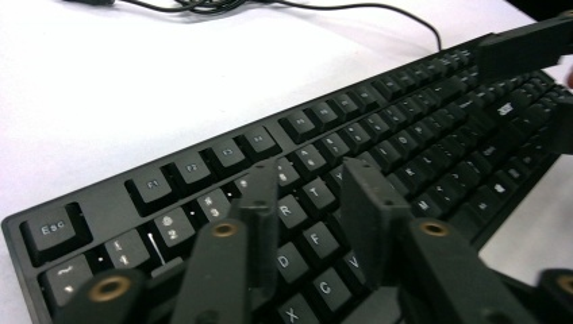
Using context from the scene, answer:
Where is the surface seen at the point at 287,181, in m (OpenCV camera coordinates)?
(0.000, 0.010, 0.146)

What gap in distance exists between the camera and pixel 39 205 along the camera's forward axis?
4.52 inches

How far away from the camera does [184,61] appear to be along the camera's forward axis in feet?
0.678

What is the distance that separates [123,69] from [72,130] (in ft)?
0.178

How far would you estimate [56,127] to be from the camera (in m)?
0.156

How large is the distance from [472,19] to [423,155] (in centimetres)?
30.4

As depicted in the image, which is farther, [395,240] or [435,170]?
[435,170]

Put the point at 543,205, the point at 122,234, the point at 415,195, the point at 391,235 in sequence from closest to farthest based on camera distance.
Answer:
the point at 391,235 < the point at 122,234 < the point at 415,195 < the point at 543,205

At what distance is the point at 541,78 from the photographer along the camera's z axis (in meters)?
0.284

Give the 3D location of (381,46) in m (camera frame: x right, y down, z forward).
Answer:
(0.092, -0.112, 0.283)

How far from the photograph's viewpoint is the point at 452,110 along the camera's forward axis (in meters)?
0.216

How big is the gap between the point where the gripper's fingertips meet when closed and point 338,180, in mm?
46

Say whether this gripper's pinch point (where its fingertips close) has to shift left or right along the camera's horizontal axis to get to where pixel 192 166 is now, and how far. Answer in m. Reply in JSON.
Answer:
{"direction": "left", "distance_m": 0.054}

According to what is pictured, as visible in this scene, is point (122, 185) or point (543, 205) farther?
point (543, 205)

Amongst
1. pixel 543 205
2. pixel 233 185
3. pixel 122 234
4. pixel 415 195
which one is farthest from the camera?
pixel 543 205

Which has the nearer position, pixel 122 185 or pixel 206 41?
pixel 122 185

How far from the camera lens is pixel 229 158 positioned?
144 mm

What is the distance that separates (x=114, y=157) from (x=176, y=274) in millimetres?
118

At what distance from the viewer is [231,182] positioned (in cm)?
14.0

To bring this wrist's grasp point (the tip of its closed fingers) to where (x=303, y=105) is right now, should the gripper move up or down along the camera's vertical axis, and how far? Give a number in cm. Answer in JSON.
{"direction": "up", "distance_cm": 4.2}

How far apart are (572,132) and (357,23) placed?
0.231 m

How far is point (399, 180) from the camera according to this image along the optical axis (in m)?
0.166

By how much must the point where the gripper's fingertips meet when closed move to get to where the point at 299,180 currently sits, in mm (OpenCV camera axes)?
(-3, 2, 36)

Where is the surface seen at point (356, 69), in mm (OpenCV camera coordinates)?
(60, -80, 252)

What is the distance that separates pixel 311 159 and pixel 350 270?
5.8 centimetres

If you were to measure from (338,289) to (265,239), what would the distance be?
0.068m

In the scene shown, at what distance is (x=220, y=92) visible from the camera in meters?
0.199
